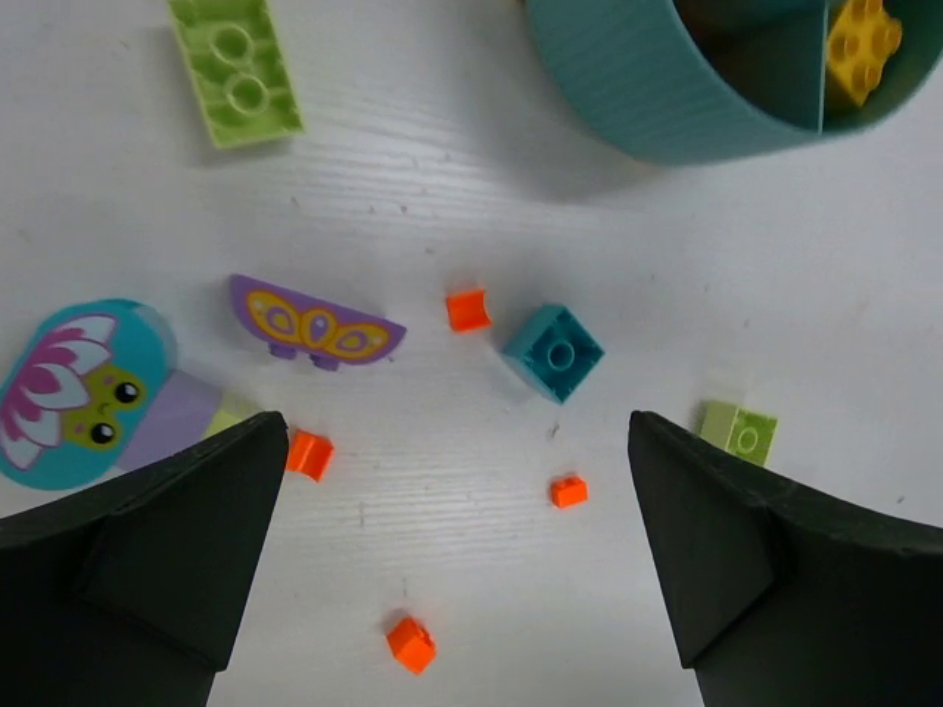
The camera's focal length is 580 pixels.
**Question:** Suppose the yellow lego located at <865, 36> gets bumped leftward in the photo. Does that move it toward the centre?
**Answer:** yes

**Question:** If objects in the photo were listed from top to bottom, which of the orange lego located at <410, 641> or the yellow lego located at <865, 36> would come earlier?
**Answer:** the yellow lego

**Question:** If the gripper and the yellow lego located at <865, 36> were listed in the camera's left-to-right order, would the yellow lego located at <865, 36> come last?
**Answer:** yes

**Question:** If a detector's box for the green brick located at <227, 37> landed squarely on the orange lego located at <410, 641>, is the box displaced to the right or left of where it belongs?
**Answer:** right

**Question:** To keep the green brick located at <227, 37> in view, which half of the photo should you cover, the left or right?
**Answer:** right

